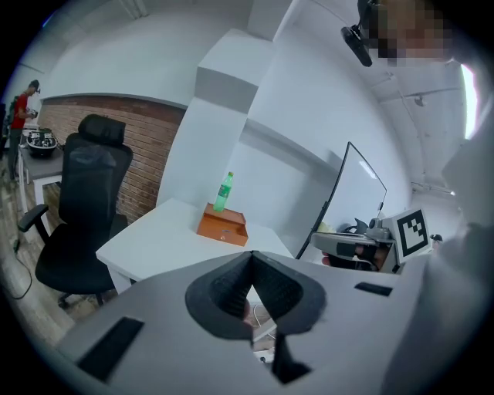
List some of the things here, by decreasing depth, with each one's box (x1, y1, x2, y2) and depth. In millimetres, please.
brown wooden box: [197, 203, 249, 246], 644 mm
green plastic bottle: [213, 172, 233, 212], 634 mm

